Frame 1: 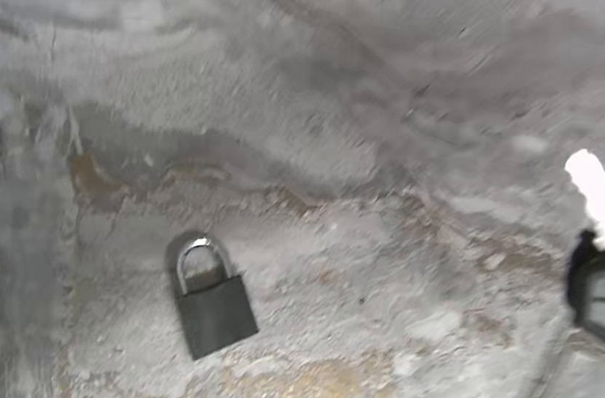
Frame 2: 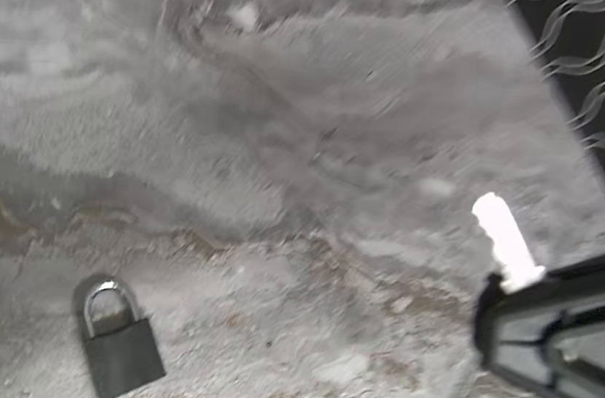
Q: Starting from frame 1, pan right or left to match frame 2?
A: right
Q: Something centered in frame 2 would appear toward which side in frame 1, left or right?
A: right
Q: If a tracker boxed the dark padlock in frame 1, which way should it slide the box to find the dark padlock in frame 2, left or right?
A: left
